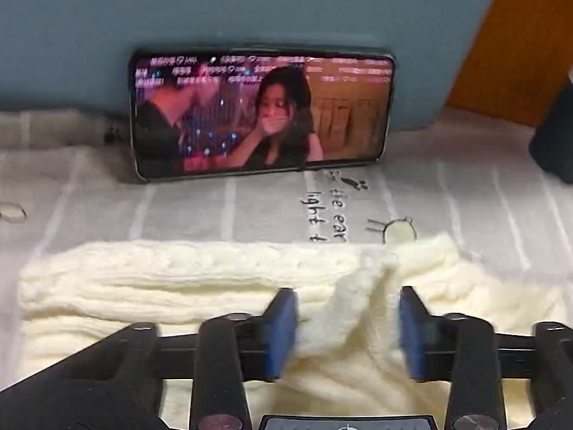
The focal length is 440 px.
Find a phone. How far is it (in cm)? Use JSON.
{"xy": [206, 111], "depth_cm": 22.6}
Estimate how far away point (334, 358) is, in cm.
13.8
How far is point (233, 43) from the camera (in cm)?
22.3
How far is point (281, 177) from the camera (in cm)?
25.6
